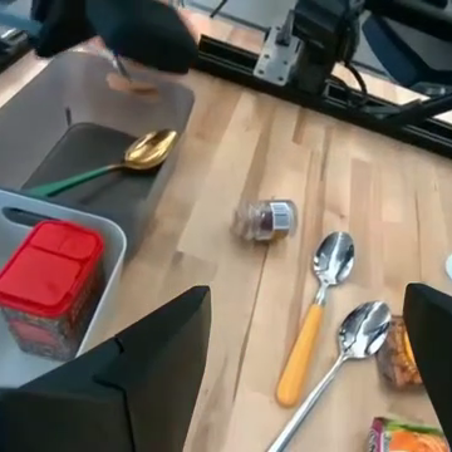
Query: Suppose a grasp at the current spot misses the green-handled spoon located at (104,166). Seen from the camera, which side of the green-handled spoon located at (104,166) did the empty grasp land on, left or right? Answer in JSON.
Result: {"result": "right"}
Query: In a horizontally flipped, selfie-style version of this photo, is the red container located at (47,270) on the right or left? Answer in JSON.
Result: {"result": "right"}
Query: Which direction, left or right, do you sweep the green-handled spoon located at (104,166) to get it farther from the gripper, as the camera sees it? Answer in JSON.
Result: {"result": "left"}
